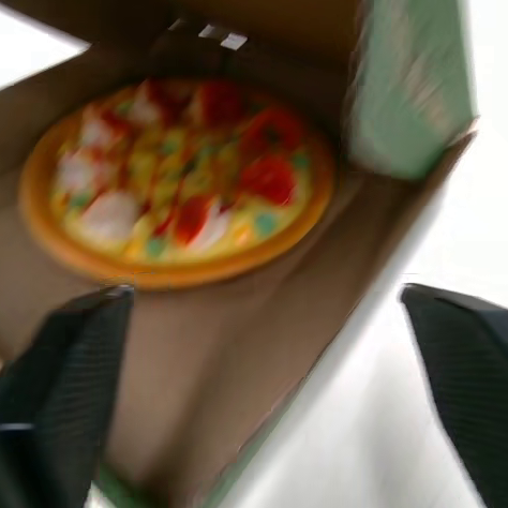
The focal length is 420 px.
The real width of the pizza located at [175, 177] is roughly 6.6 inches.
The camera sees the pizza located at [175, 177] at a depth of 8.8 inches.
